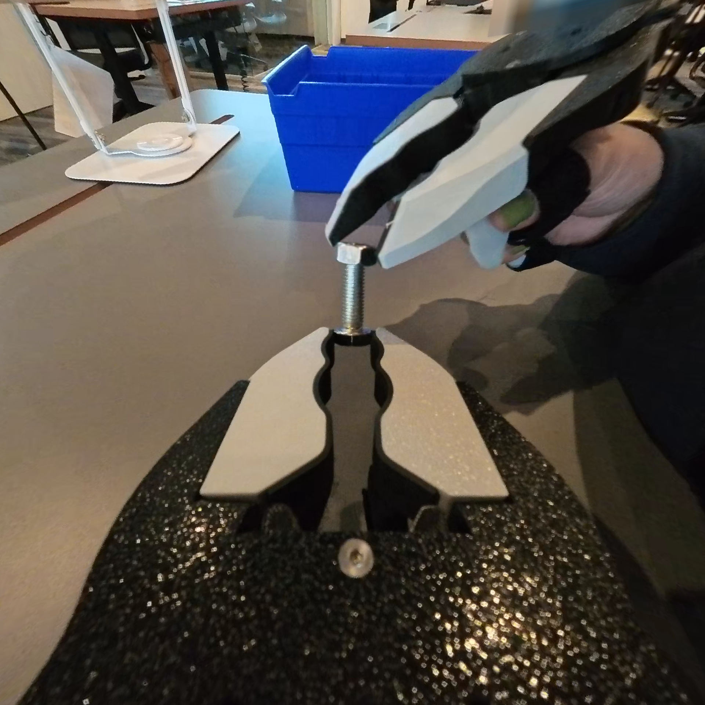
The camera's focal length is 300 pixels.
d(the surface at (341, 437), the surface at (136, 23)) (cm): 264.1
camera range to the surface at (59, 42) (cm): 220.4
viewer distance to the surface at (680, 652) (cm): 11.9
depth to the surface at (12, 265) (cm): 27.0
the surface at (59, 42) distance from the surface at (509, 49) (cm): 375.4
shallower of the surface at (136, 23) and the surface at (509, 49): surface at (509, 49)
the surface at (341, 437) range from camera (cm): 17.4
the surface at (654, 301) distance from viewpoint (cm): 17.5
